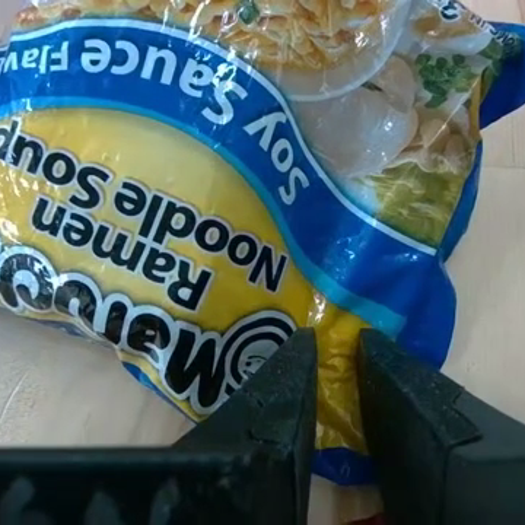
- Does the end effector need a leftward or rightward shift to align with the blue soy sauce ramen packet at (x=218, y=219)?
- Left
